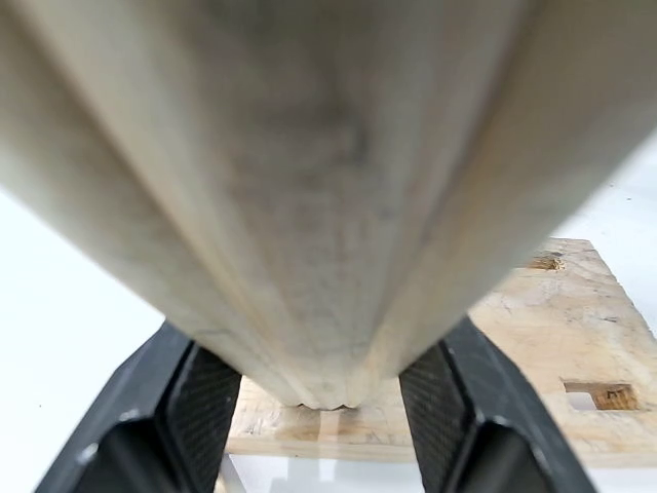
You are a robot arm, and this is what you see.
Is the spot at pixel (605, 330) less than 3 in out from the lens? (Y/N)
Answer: N
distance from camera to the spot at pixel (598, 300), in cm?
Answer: 13.8 cm
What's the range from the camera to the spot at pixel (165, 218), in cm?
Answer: 3.8 cm
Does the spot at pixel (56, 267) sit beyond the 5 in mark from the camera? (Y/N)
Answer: Y
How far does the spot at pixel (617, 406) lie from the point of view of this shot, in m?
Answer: 0.111 m
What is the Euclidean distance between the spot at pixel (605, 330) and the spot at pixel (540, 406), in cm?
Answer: 10.7 cm
